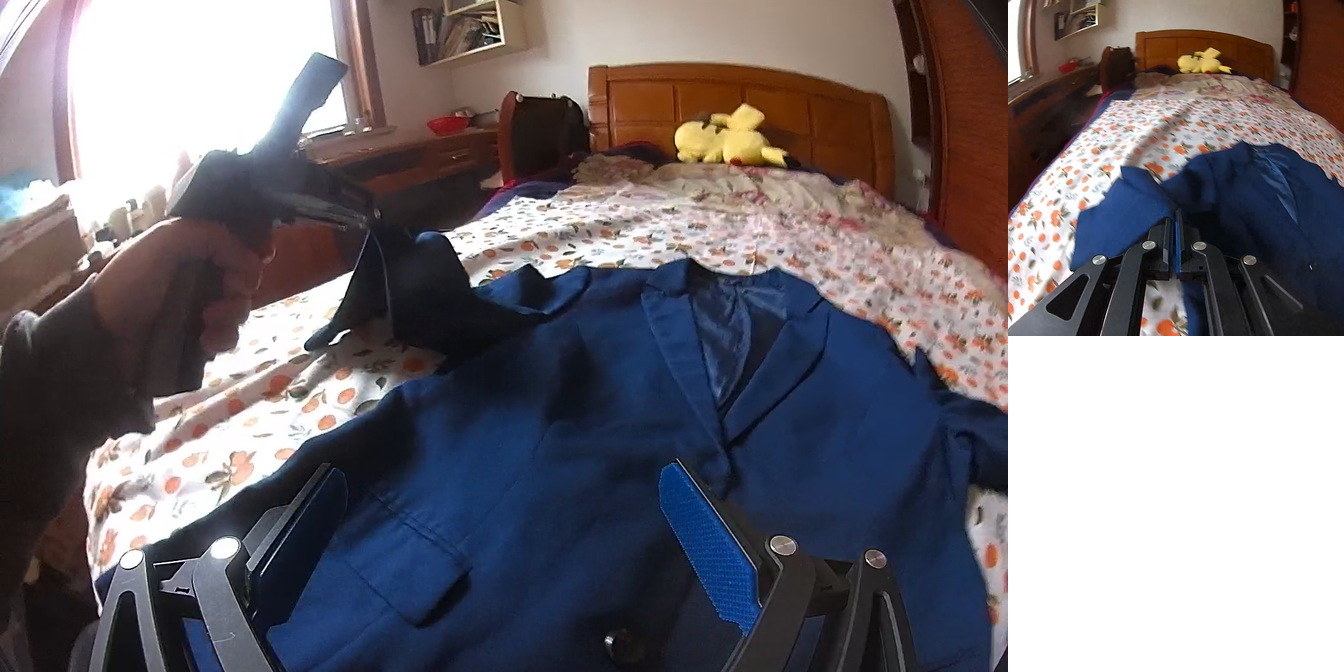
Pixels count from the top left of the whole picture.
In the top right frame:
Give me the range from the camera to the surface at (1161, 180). 34.9 centimeters.
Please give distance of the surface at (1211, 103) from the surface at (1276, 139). 38.7 centimeters.
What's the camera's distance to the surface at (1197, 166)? 35.9 centimeters.
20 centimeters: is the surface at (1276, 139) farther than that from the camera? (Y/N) Y.
